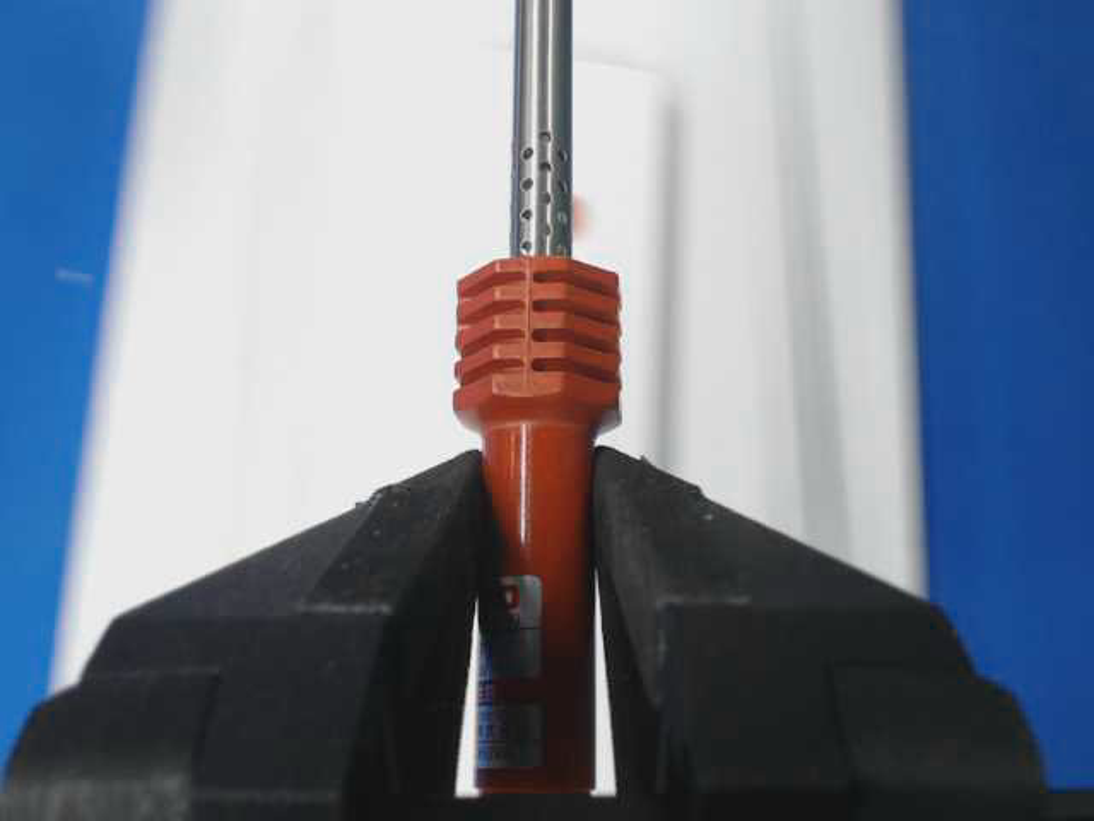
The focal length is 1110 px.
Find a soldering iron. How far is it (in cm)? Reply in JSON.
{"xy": [539, 430], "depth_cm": 15.2}
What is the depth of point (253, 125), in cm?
31.5
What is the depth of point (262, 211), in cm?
30.8
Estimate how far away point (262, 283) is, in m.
0.302
